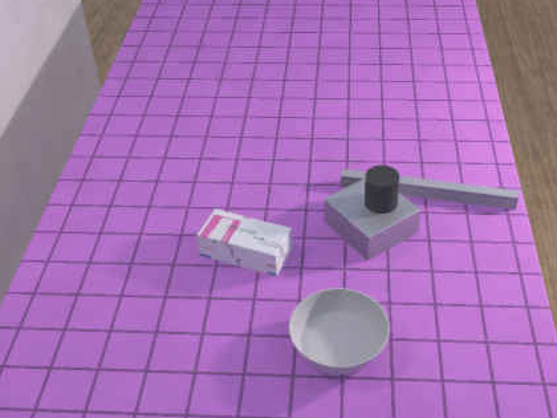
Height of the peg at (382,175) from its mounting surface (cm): 3.8 centimetres
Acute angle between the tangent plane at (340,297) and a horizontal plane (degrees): 69 deg
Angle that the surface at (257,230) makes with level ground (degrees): 0 deg
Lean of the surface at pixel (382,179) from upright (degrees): 88 deg
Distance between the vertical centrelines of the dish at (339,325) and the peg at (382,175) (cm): 17.0 centimetres
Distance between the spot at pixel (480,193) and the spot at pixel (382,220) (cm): 13.3 centimetres
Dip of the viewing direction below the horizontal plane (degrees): 42 deg
